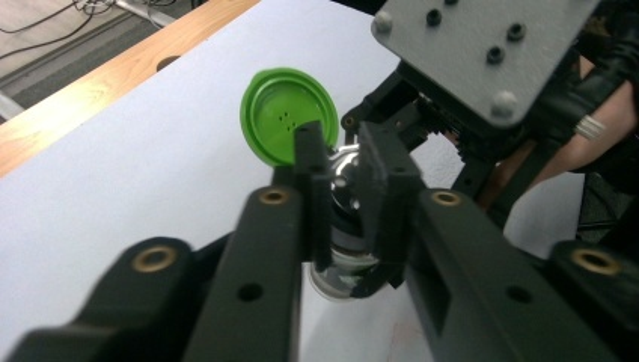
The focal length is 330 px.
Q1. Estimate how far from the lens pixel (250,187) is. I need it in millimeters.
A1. 323 millimeters

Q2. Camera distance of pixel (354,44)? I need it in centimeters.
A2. 46.7 centimeters

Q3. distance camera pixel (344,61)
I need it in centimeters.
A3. 44.3 centimeters

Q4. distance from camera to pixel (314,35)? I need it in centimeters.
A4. 47.5 centimeters

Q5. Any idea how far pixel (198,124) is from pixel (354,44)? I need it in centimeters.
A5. 25.0 centimeters

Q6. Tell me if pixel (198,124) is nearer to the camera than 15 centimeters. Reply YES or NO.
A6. NO

